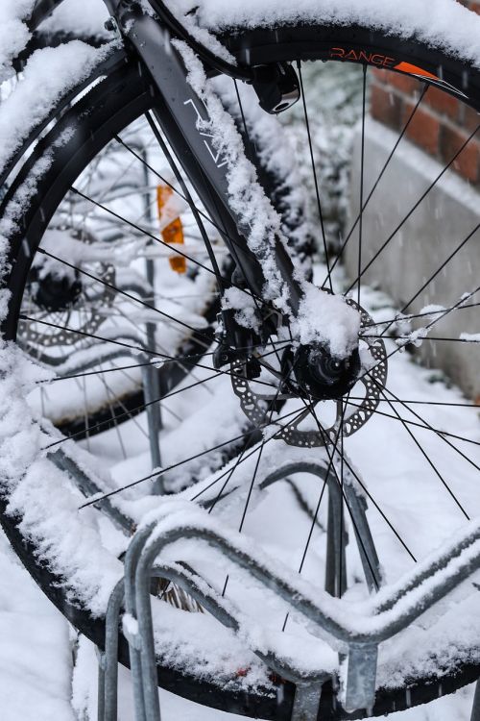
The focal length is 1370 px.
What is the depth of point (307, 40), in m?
1.31
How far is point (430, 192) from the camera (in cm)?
217.6
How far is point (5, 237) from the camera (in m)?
1.33
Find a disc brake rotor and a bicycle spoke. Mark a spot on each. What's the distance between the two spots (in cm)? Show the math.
Disc brake rotor: pixel (327, 433), depth ≈ 143.6 cm
Bicycle spoke: pixel (361, 188), depth ≈ 148.0 cm
Difference in the image plane ≈ 26.4 cm
Depth difference = 148.0 − 143.6 = 4.4 cm
Straight-line distance = √(difference in the image plane² + depth difference²) = √(26.4² + 4.4²) = 26.8 cm
